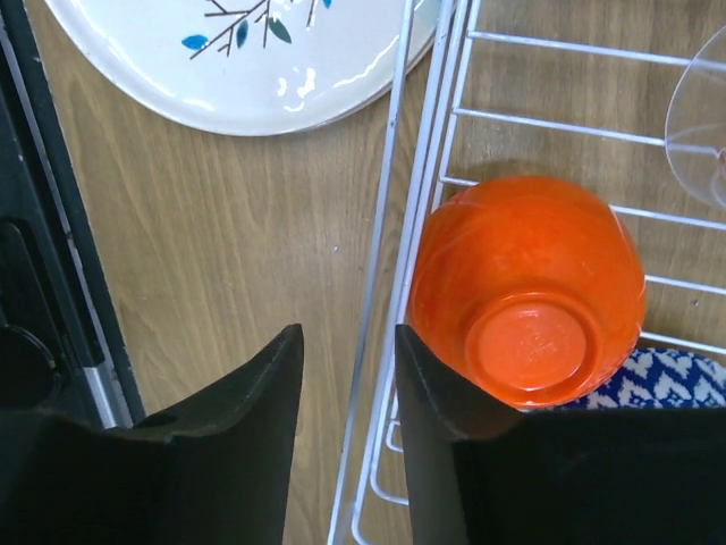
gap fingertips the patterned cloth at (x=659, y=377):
15.7 centimetres
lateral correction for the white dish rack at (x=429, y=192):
right
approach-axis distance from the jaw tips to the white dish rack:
9.9 centimetres
